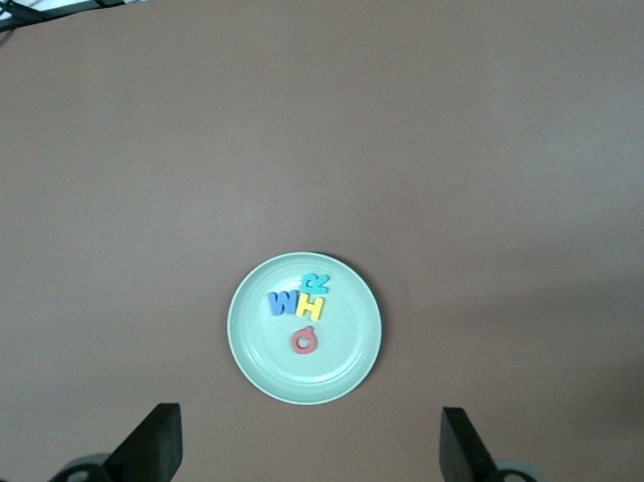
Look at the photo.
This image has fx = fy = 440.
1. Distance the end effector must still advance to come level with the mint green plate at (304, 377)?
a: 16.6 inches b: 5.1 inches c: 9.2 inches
a
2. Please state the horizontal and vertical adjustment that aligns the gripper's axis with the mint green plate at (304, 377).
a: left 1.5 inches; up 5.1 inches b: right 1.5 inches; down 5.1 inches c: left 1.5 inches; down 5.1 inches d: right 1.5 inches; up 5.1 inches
c
